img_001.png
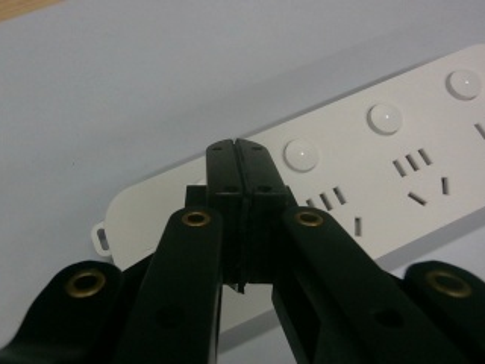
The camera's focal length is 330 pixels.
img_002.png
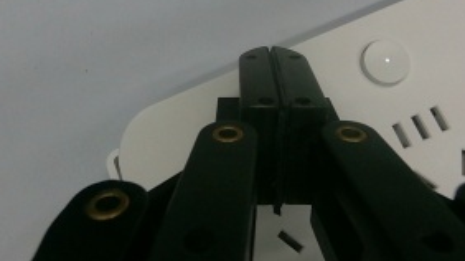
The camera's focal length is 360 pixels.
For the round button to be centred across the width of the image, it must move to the left.
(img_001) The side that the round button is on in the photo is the right.
